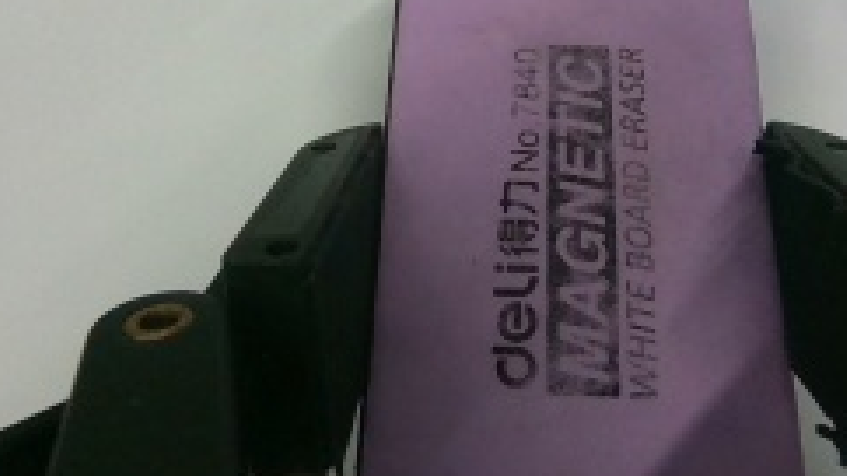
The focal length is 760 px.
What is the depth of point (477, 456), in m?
0.08
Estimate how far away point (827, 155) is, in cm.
8.4
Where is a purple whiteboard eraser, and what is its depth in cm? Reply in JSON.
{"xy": [579, 428], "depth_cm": 7.8}
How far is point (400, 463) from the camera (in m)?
0.08
